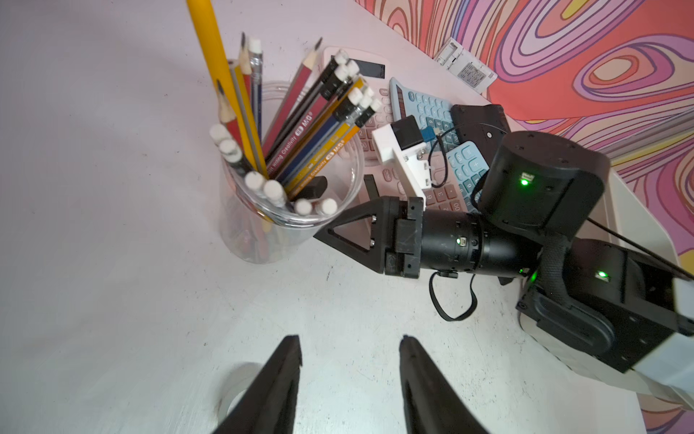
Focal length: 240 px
Give me the depth of point <462, 176>.
[1] 37.6 centimetres [2] 71.3 centimetres
Answer: 1
From this vantage point, how far off is point <239, 87>?
[1] 10.0 centimetres [2] 20.8 centimetres [3] 43.3 centimetres [4] 4.8 centimetres
Answer: 1
the depth at point <206, 284>?
[1] 15.5 centimetres [2] 22.2 centimetres
Answer: 2
depth of point <74, 273>
[1] 61.1 centimetres [2] 18.5 centimetres [3] 33.7 centimetres [4] 111.0 centimetres
Answer: 2
Need depth of point <487, 247> from the camera.
[1] 4.8 centimetres [2] 20.8 centimetres [3] 10.0 centimetres [4] 43.5 centimetres
Answer: 2
Find the distance between point <510, 216> and the camera.
[1] 7.3 centimetres [2] 11.8 centimetres [3] 19.1 centimetres
Answer: 3
what depth is point <474, 134> at
[1] 81.3 centimetres [2] 303.2 centimetres [3] 42.1 centimetres [4] 157.0 centimetres
Answer: 3
distance from point <510, 216> to point <239, 87>?
[1] 20.1 centimetres [2] 42.8 centimetres [3] 91.0 centimetres [4] 193.5 centimetres
Answer: 1
